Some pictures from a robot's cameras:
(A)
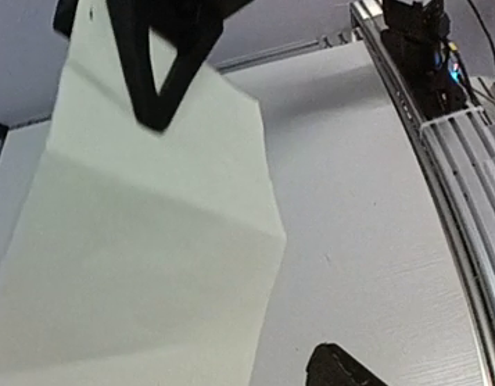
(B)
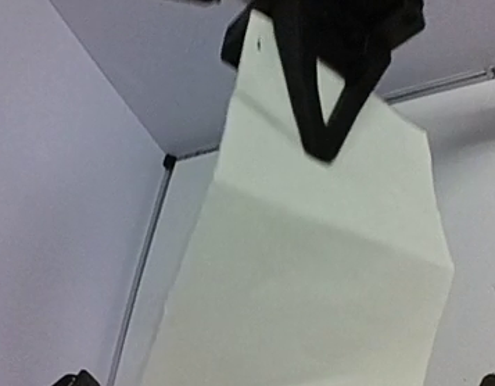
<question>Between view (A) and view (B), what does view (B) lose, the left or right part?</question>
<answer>right</answer>
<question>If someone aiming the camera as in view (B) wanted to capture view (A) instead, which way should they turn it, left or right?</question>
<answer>right</answer>
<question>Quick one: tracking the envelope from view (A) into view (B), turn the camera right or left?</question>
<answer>right</answer>
